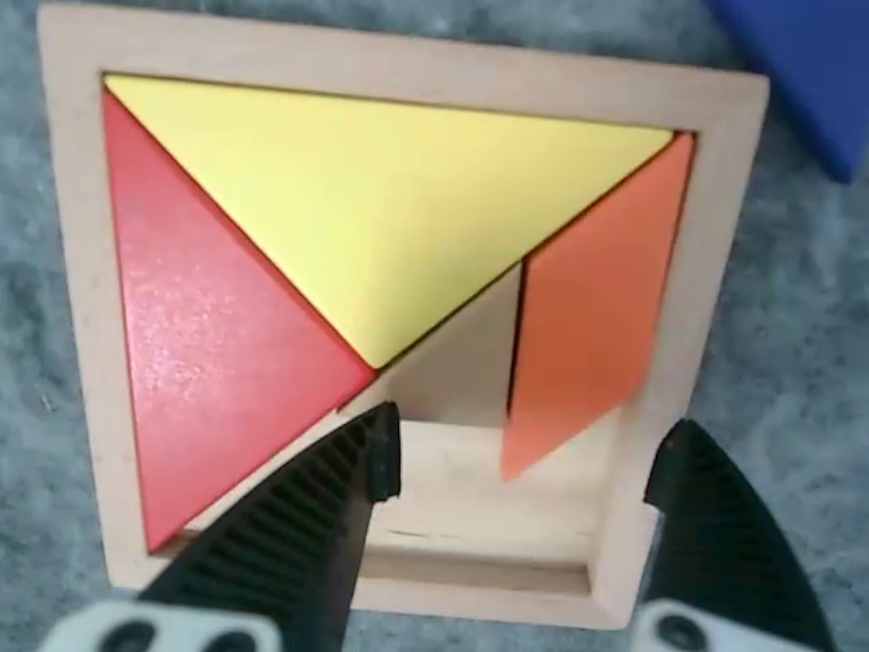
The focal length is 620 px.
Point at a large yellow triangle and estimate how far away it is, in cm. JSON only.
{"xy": [380, 205], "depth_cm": 11.6}
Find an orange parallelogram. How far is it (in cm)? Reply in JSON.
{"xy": [591, 300], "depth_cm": 12.1}
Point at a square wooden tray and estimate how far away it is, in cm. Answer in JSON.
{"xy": [409, 63], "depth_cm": 10.8}
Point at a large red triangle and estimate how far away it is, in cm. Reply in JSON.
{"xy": [205, 340], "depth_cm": 12.7}
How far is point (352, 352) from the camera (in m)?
0.13
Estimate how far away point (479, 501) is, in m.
0.14
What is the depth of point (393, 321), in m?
0.12
